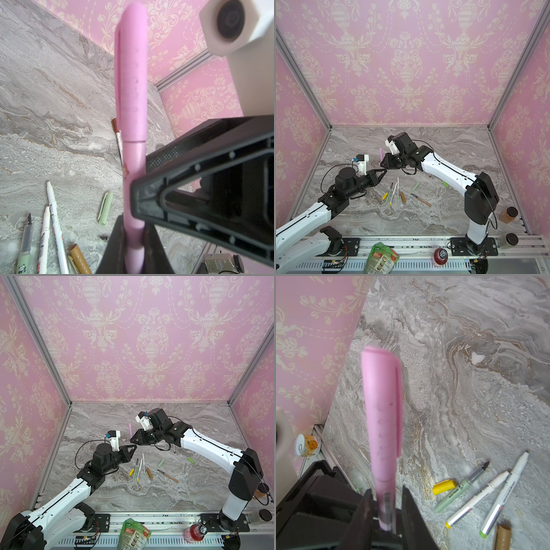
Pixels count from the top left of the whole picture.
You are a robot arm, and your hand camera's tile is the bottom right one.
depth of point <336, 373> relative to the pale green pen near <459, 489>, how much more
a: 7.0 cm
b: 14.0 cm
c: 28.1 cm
c
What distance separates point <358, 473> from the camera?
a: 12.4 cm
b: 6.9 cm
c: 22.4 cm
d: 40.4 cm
d
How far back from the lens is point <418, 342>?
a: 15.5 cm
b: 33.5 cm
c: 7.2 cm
b
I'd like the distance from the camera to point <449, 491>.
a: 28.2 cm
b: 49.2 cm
a
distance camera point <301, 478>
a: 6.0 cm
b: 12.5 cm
b
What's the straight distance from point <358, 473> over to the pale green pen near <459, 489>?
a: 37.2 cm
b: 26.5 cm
b
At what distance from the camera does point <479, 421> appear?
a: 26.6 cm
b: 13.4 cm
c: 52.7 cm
a
